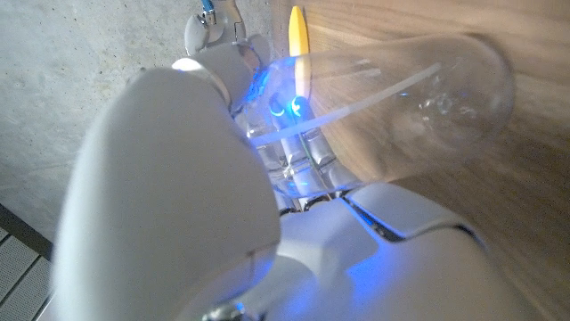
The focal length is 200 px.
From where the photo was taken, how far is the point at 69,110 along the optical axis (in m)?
0.89

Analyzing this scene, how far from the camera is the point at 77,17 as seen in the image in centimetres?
75.6

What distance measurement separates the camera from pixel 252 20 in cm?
87.2

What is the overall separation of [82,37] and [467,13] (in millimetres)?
1177

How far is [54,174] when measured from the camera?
1021 mm

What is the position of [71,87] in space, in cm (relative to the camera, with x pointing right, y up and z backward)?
(-89.6, 30.5, -85.6)

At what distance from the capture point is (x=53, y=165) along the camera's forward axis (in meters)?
1.00

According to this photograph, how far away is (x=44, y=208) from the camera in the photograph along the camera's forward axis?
1101 mm

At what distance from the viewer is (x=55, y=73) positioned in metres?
0.83

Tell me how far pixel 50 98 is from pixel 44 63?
0.13 m

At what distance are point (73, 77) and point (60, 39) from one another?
0.411 feet

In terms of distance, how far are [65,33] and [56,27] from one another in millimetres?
28

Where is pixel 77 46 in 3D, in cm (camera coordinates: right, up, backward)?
(-80.8, 43.3, -79.6)

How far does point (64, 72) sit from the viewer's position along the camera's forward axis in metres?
0.83

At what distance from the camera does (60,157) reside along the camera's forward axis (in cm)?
98.5

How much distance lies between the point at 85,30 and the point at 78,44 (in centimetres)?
6.1

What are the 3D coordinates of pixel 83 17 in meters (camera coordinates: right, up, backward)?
(-0.749, 0.515, -0.758)
